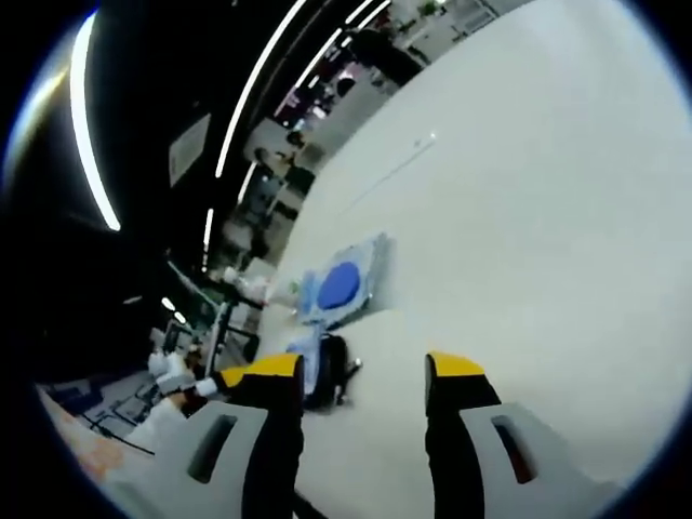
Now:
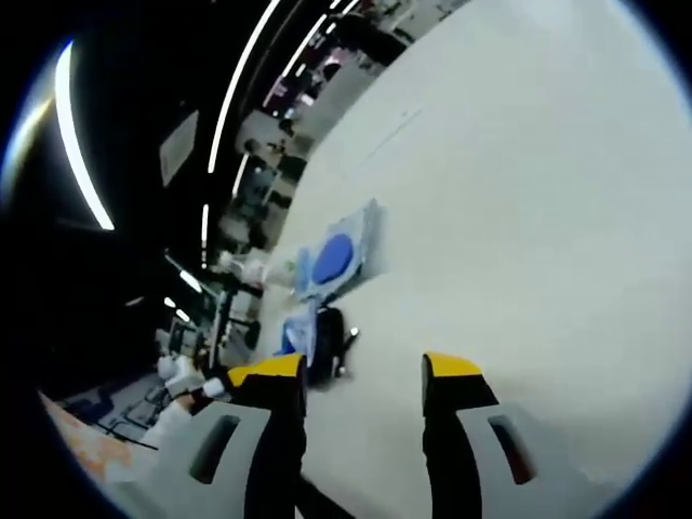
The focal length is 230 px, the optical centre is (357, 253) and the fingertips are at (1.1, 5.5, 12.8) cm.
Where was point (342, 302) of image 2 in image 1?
[346, 331]
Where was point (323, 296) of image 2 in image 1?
[328, 323]
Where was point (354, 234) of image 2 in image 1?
[361, 264]
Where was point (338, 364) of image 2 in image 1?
[341, 393]
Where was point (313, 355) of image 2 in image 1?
[316, 380]
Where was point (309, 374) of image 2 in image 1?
[311, 398]
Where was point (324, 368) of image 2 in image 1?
[326, 395]
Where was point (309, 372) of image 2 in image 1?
[311, 396]
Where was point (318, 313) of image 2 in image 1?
[321, 339]
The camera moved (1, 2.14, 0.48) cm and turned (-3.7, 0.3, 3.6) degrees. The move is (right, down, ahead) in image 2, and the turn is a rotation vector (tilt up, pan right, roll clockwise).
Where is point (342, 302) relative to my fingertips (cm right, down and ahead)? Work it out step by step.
Same point in image 1: (346, 331)
Lens distortion: too large to triangulate
Estimated depth: about 29.9 cm
Right of the camera = (x - centre x) * depth / focal length = (342 - 357) * 29.9 / 230 = -1.9 cm
Down from the camera = (y - centre y) * depth / focal length = (302 - 253) * 29.9 / 230 = 6.4 cm
From the fingertips = (right, down, depth) - fingertips = (-1.9, 6.4, 29.9) - (1.1, 5.5, 12.8) = (-3.0, 0.9, 17.1) cm
Between the fingers? no
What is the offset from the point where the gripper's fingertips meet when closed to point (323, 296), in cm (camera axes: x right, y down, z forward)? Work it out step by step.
Same point in image 1: (328, 323)
Lens distortion: too large to triangulate
Estimated depth: about 33.3 cm
Right of the camera: about -5.0 cm
Down from the camera: about 6.4 cm
From the fingertips = (right, down, depth) - fingertips = (-5.0, 6.4, 33.3) - (1.1, 5.5, 12.8) = (-6.1, 0.9, 20.5) cm
Between the fingers? no
